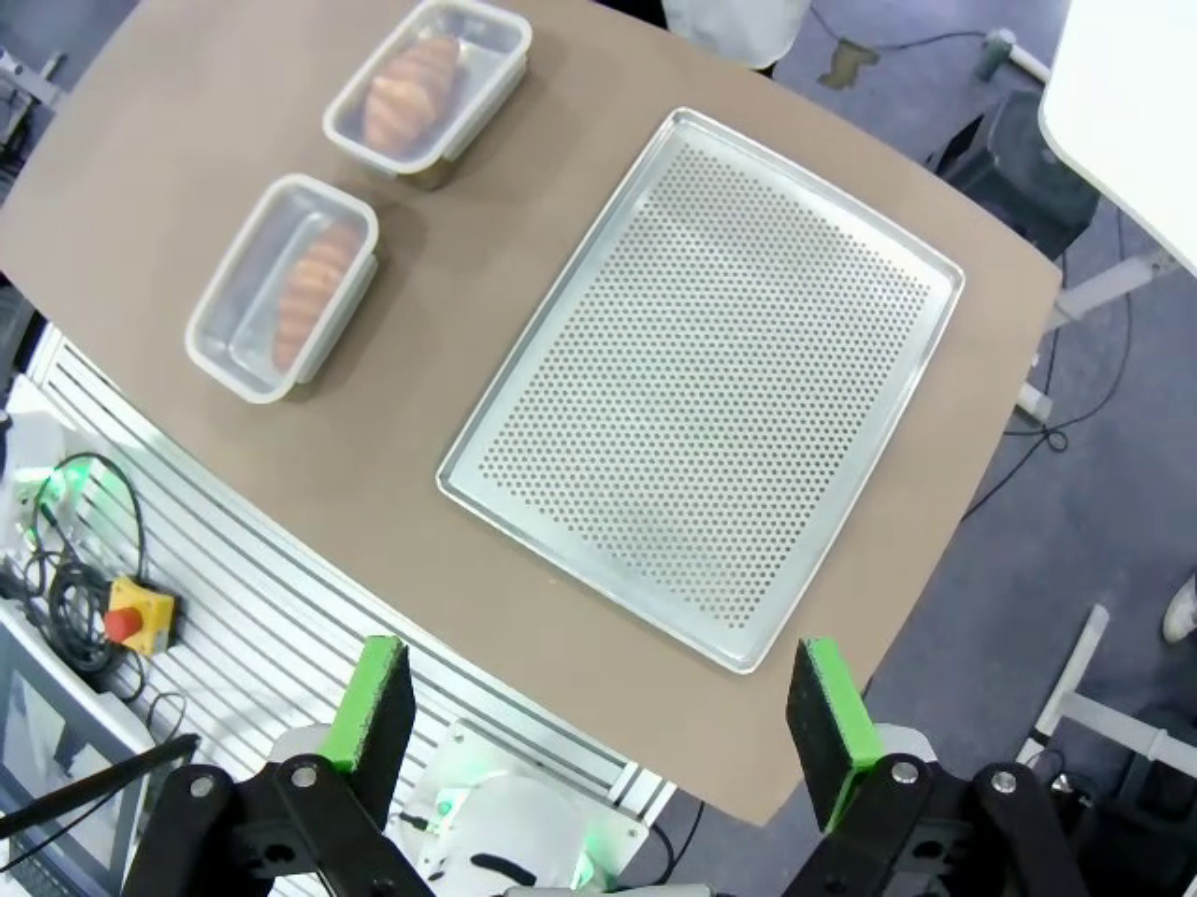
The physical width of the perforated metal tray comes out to 0.310 m.
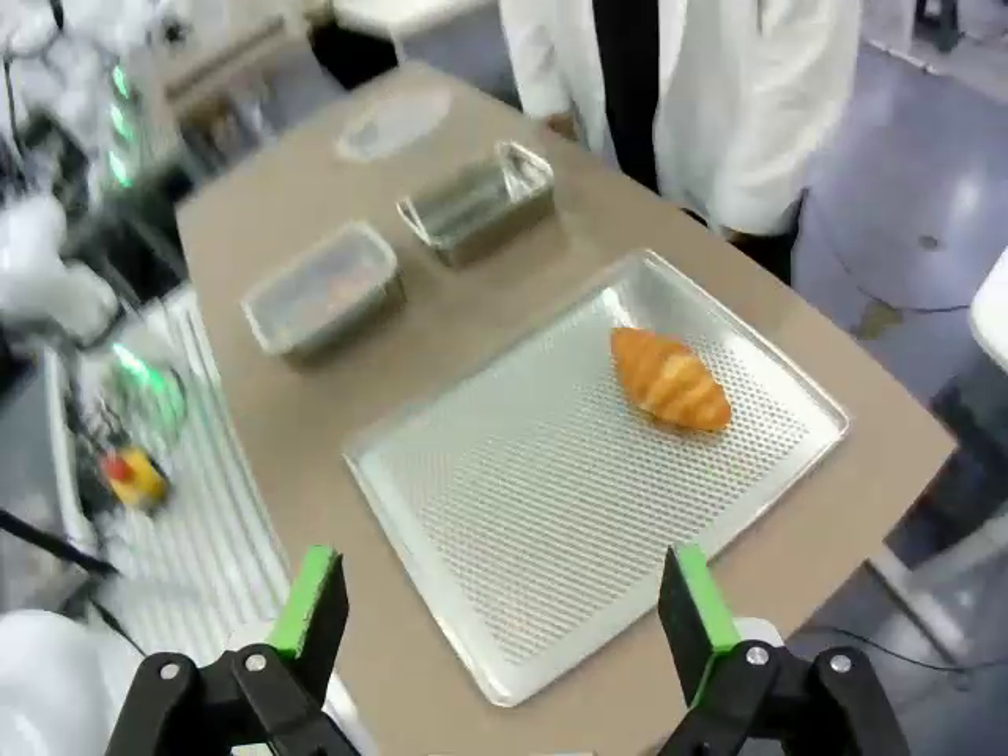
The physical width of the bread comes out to 0.073 m.
